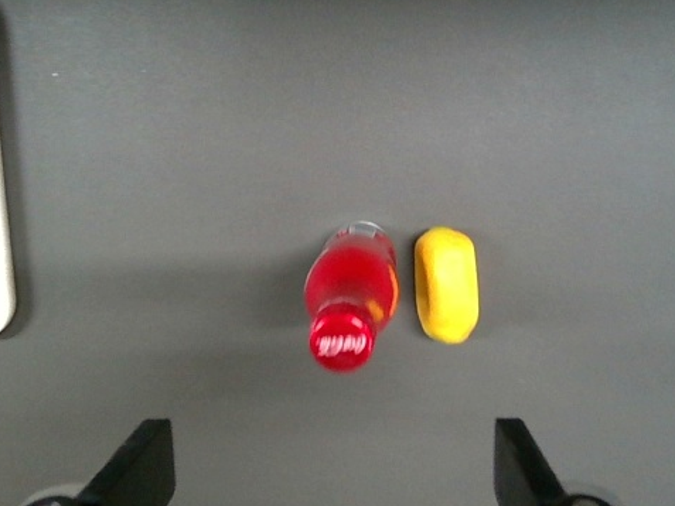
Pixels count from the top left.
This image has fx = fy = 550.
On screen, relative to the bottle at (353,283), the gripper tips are lower.
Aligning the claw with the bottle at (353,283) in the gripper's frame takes 0.5 cm right and 2.0 cm up.
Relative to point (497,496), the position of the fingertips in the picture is higher.
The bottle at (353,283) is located 11.1 cm from the end effector's fingertips.
